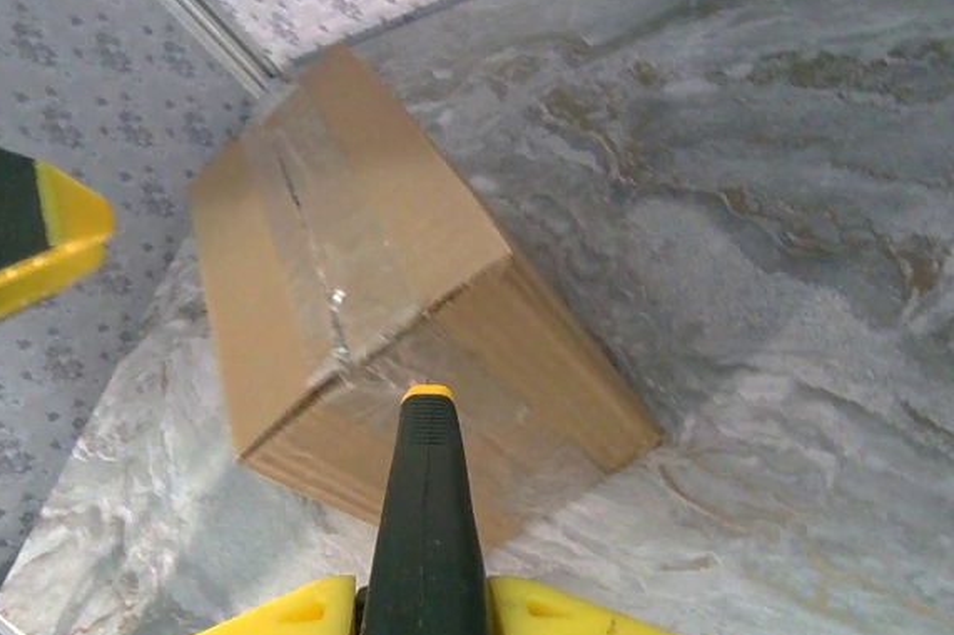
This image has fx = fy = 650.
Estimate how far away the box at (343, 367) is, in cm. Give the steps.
Real size ≈ 12.8 cm
Edges: (237, 454), (506, 236)
Size in the image = sqrt((506 - 237)^2 + (454 - 236)^2) = 346 px
Distance = focal length * real size / size in the image = 650 * 12.8 / 346 = 24.0 cm
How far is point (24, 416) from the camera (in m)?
0.716
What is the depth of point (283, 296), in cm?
28.0
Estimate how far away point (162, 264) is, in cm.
83.0
